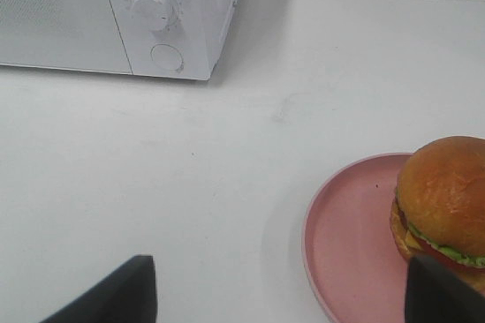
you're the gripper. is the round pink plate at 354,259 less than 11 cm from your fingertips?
no

